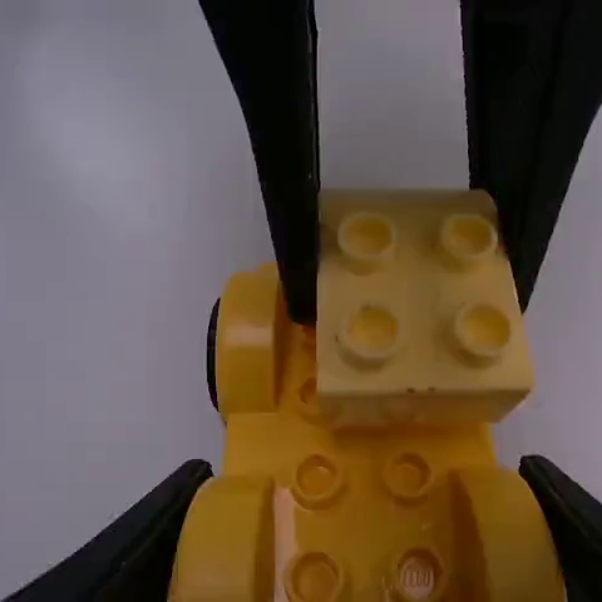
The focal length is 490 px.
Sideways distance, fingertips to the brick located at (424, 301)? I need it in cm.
right: 0.8 centimeters
